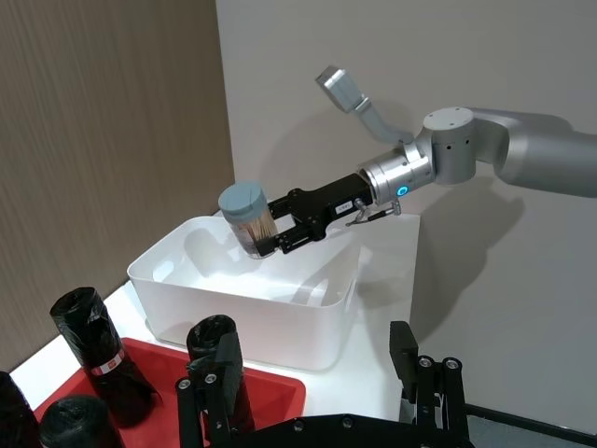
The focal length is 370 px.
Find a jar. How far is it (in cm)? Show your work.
Position in the image: (243, 203)
Edges: (231, 229), (269, 210)
Apparent size = √((269 - 231)² + (229 - 210)²) = 42 px
Real size ≈ 4.6 cm
Distance = focal length × real size / apparent size = 370 × 4.6 / 42 = 40.5 cm
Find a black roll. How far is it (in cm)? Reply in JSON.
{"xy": [76, 422], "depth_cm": 23.3}
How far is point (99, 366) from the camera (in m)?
0.359
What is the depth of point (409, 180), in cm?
43.4
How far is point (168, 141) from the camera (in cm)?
72.8
